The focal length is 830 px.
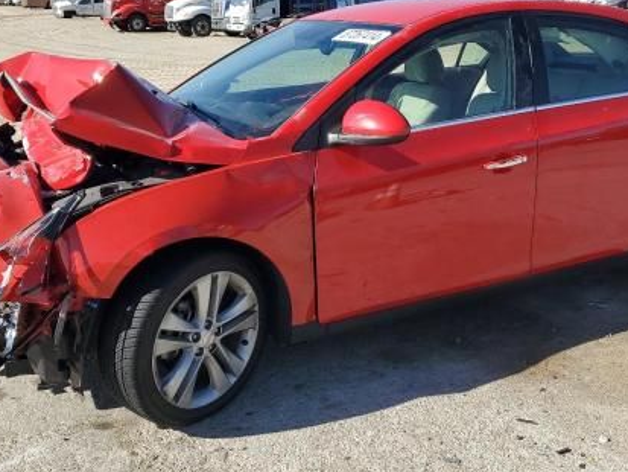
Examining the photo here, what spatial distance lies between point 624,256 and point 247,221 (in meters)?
2.26

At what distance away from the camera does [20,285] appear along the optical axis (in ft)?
9.77

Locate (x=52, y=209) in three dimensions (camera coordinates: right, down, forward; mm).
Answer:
(-989, -102, 3179)

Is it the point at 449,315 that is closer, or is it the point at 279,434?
the point at 279,434

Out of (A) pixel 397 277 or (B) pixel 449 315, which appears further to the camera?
(B) pixel 449 315

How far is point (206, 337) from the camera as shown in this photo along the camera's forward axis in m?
3.37

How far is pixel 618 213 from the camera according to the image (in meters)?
4.27

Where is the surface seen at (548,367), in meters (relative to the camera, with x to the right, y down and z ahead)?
(1.10, 0.62, 3.88)

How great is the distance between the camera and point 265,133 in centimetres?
348

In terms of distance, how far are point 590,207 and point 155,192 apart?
223cm

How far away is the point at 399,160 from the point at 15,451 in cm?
193

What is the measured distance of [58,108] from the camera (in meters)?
3.32

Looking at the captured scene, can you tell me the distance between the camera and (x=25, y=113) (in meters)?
4.02

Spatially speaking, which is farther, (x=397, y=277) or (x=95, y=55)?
(x=95, y=55)

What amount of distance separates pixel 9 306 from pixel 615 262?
3.05m

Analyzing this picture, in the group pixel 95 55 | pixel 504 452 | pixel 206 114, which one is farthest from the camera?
pixel 95 55

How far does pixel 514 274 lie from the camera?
4040mm

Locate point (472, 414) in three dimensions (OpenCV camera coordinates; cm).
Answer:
(67, 75, 349)

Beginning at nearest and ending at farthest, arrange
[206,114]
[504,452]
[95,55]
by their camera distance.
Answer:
[504,452], [206,114], [95,55]

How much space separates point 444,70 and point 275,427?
179 cm

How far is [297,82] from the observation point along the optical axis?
393cm

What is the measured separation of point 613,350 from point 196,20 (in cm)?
3061

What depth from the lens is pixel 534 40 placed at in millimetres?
4028
